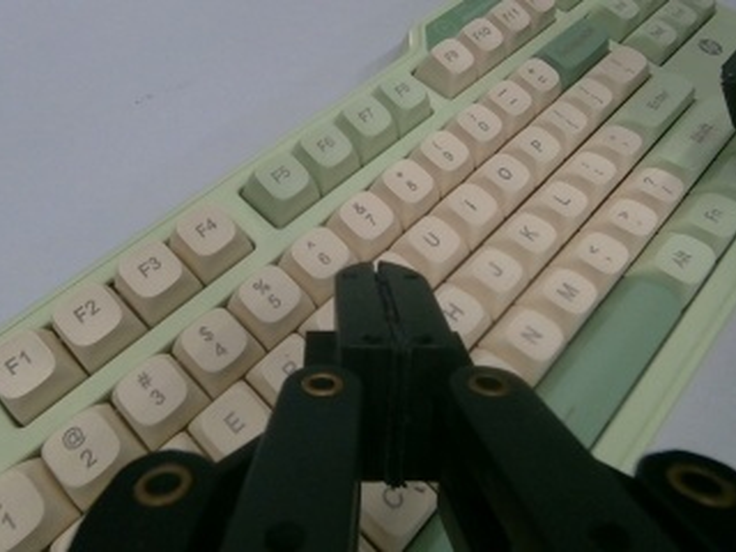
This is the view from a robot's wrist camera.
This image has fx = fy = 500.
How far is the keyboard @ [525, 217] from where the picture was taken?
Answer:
16 centimeters
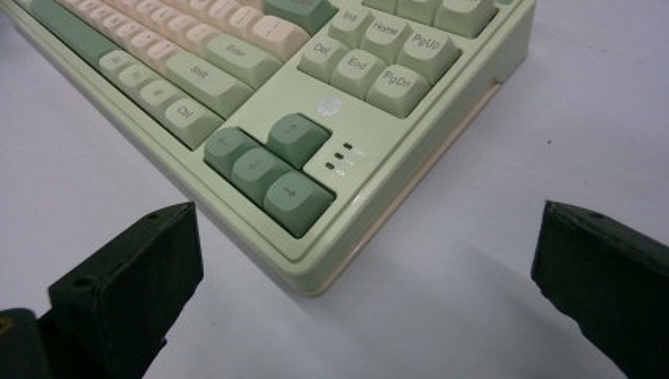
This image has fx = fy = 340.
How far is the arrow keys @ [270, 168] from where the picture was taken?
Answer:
12 centimeters
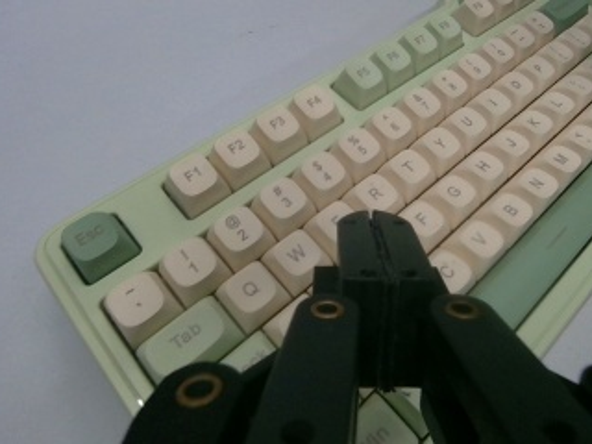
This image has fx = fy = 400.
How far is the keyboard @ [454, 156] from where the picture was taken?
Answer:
16 centimeters
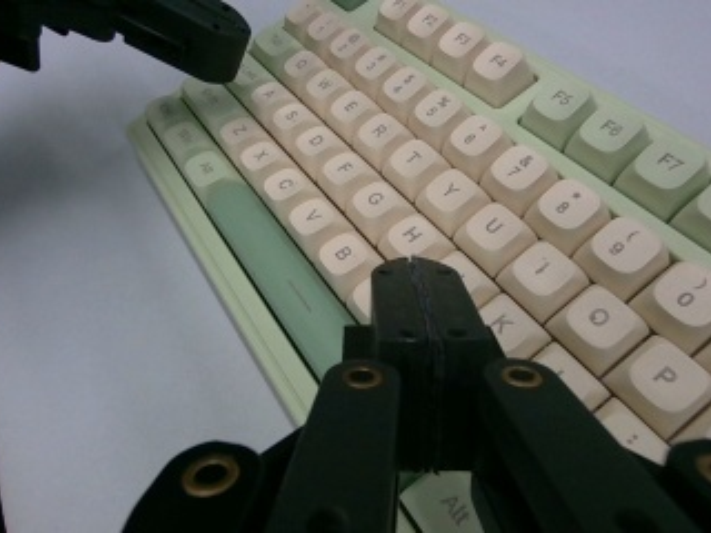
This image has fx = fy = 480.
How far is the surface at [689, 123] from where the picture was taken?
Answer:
18 centimeters
